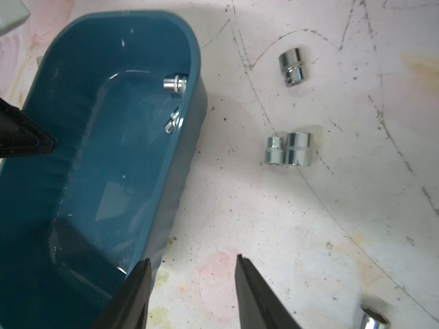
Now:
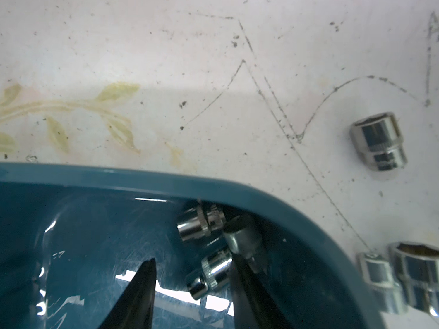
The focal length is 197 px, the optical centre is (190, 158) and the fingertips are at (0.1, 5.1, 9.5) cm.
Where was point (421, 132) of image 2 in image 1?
[332, 67]
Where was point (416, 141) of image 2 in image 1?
[327, 73]
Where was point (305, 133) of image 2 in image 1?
[255, 64]
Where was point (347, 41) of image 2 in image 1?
[295, 7]
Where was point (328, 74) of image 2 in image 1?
[278, 28]
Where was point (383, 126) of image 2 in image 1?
[289, 54]
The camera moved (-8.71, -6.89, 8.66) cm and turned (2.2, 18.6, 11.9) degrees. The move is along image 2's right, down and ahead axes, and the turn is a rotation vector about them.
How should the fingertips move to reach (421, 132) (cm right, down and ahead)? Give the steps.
Same point in image 1: (332, 67)
Lens distortion: small
With the camera's turn undone = (332, 67) rotated by (-2.2, -18.6, -11.9) degrees = (233, 71)
Disparity in x = 233 - 421 = -188 px
Pixels from centre = 233 - 190 = 43 px
Depth = (focal length * move right - pixels from centre * move ahead) / disparity = (197 * (-8.71) - 43 * 8.66) / (-188) = (-1715.87 - 372.38) / (-188) = -2088.25 / (-188) = 11.1 cm
Right of the camera = (x - centre x) * depth / focal length = (421 - 190) * 11.1 / 197 = 13.0 cm
Down from the camera = (y - centre y) * depth / focal length = (132 - 158) * 11.1 / 197 = -1.5 cm
Offset = (right, down, depth) - fingertips = (13.0, -1.5, 11.1) - (0.1, 5.1, 9.5) = (12.9, -6.6, 1.6) cm
Is that point where the fingertips would close? no
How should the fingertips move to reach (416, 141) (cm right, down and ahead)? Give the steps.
Same point in image 1: (327, 73)
Lens distortion: small
With the camera's turn undone = (327, 73) rotated by (-2.2, -18.6, -11.9) degrees = (231, 76)
Disparity in x = 231 - 416 = -185 px
Pixels from centre = 231 - 190 = 41 px
Depth = (focal length * move right - pixels from centre * move ahead) / disparity = (197 * (-8.71) - 41 * 8.66) / (-185) = (-1715.87 - 355.06) / (-185) = -2070.93 / (-185) = 11.2 cm
Right of the camera = (x - centre x) * depth / focal length = (416 - 190) * 11.2 / 197 = 12.8 cm
Down from the camera = (y - centre y) * depth / focal length = (141 - 158) * 11.2 / 197 = -1.0 cm
Offset = (right, down, depth) - fingertips = (12.8, -1.0, 11.2) - (0.1, 5.1, 9.5) = (12.7, -6.1, 1.7) cm
Is that point where the fingertips would close? no
